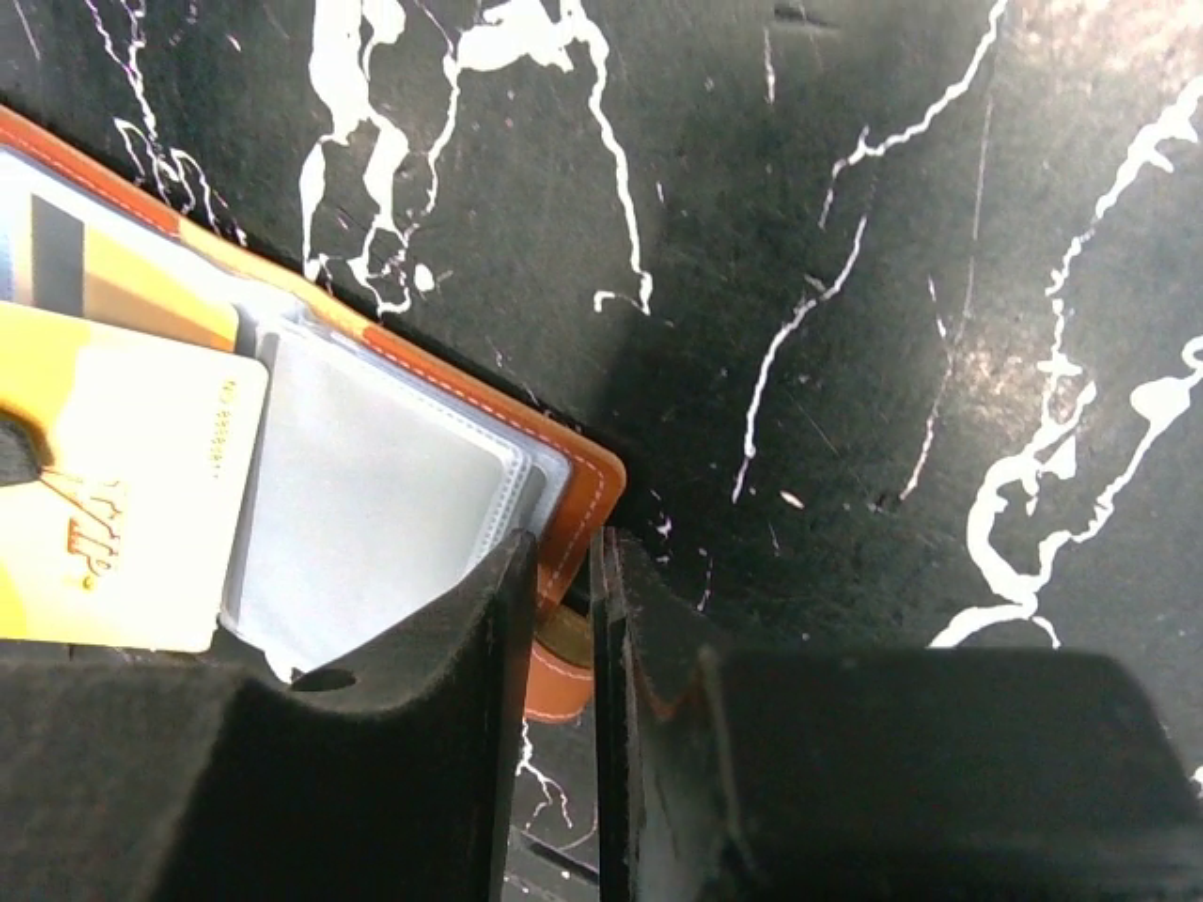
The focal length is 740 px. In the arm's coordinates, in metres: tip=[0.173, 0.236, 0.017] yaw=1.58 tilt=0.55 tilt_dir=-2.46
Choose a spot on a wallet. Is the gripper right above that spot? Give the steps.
Wallet: pixel (395, 468)
Going straight down, the gripper lands at: (562, 541)
Offset right in the picture ≈ -0.032 m
Offset up in the picture ≈ 0.014 m
Picture right, in the arm's axes = (cos(yaw), sin(yaw)) = (cos(1.58), sin(1.58)) = (-0.009, 1.000)
Picture up, in the arm's axes = (-sin(yaw), cos(yaw)) = (-1.000, -0.009)
Move = offset right · picture right + offset up · picture up = -0.032 · (-0.009, 1.000) + 0.014 · (-1.000, -0.009) = (-0.014, -0.032) m
Target = tip + move = (0.173, 0.236) + (-0.014, -0.032) = (0.159, 0.204) m
Length of the move = √((-0.014)² + (-0.032)²) = 0.035 m
Lined up (within 0.02 m)? 0.035 ≥ 0.02, so no
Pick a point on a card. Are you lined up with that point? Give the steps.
Card: pixel (143, 421)
Going straight down, the gripper lands at: (562, 541)
Offset right in the picture ≈ -0.082 m
Offset up in the picture ≈ 0.022 m
Picture right, in the arm's axes = (cos(yaw), sin(yaw)) = (cos(1.58), sin(1.58)) = (-0.009, 1.000)
Picture up, in the arm's axes = (-sin(yaw), cos(yaw)) = (-1.000, -0.009)
Move = offset right · picture right + offset up · picture up = -0.082 · (-0.009, 1.000) + 0.022 · (-1.000, -0.009) = (-0.021, -0.082) m
Target = tip + move = (0.173, 0.236) + (-0.021, -0.082) = (0.152, 0.154) m
Length of the move = √((-0.021)² + (-0.082)²) = 0.085 m
Lined up (within 0.02 m)? 0.085 ≥ 0.02, so no
